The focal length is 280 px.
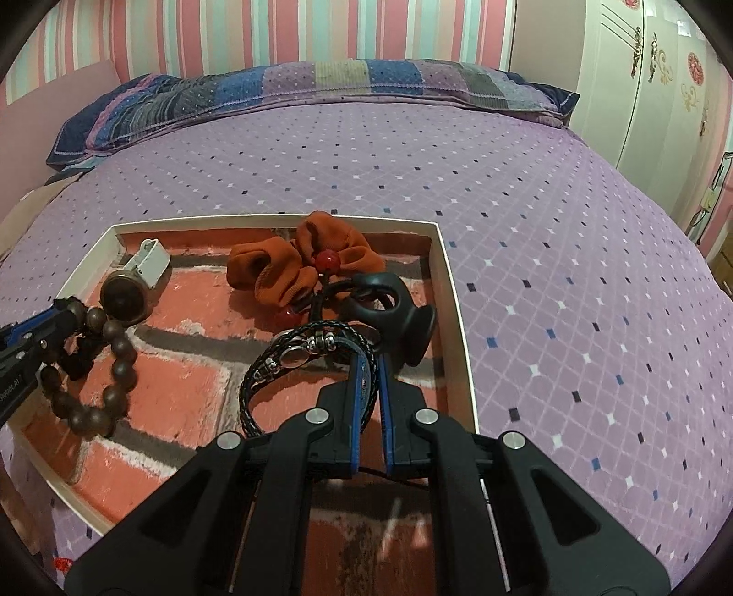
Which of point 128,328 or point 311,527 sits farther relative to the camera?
point 128,328

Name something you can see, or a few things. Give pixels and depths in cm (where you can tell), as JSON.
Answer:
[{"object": "black hair clip", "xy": [394, 307], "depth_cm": 13.8}, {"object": "black braided bracelet", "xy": [298, 355]}, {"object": "orange scrunchie", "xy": [284, 271], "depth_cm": 15.7}]

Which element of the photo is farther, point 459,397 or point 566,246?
point 566,246

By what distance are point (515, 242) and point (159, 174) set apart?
22.09 inches

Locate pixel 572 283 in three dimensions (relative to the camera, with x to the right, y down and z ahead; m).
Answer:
(0.192, -0.008, 0.210)

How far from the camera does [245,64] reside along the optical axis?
3.315ft

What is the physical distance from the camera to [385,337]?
137 mm

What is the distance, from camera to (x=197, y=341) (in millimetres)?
164

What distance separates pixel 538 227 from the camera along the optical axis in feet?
0.88

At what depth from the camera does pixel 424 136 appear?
455 millimetres

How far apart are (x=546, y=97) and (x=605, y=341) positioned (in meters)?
1.14

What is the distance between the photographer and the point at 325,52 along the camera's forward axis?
102.7 centimetres

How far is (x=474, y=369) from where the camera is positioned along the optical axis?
0.16 meters

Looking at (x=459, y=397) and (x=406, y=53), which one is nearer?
(x=459, y=397)

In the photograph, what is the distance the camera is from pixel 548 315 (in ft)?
0.61

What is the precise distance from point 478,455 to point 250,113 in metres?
0.91

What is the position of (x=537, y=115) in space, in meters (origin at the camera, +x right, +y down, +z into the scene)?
(0.637, -0.653, 0.749)

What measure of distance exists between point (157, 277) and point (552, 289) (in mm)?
324
